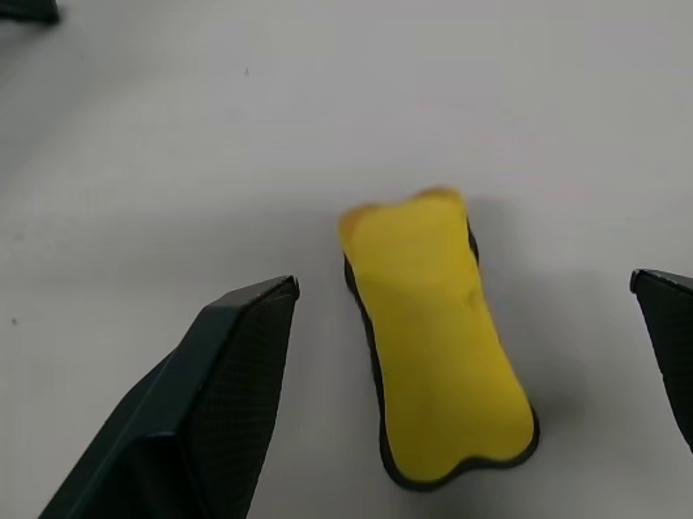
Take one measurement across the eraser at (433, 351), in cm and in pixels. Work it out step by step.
Actual span ≈ 6.4 cm
Edge pixels: (390, 203), (469, 470)
Span in the image = √((469 − 390)² + (470 − 203)²) = 278 px
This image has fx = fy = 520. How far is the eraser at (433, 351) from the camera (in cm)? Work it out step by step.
Depth = focal length × actual span ÷ span in the image = 520 × 6.4 ÷ 278 = 12.0 cm
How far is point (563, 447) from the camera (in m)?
0.116
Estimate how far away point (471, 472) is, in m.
0.115
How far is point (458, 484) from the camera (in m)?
0.115
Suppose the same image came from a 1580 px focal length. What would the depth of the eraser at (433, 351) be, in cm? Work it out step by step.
Depth = focal length × actual span ÷ span in the image = 1580 × 6.4 ÷ 278 = 36.4 cm
